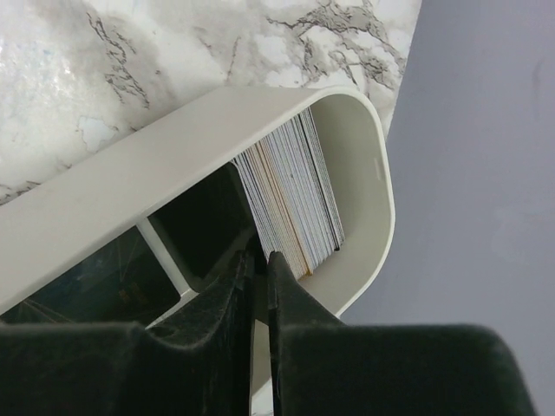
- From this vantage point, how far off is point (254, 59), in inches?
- I'd say 8.0 in.
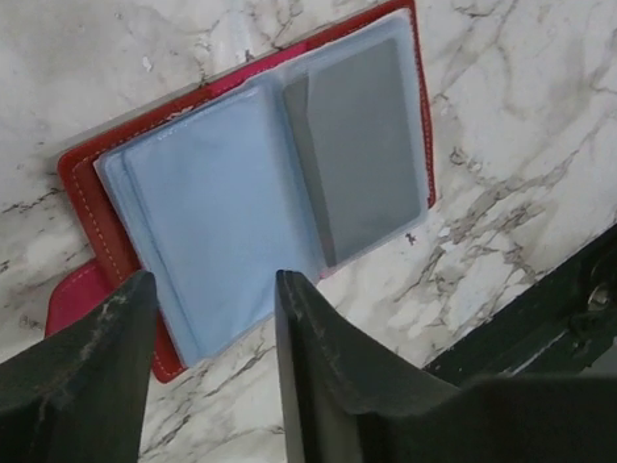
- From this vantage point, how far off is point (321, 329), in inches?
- I'd say 4.0 in.
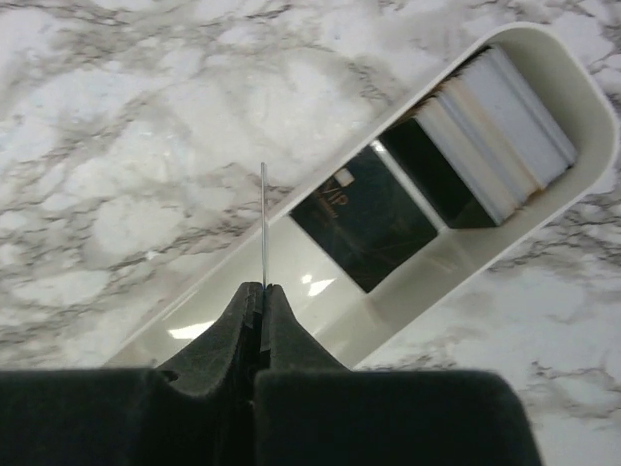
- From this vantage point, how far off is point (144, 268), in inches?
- I'd say 12.4 in.
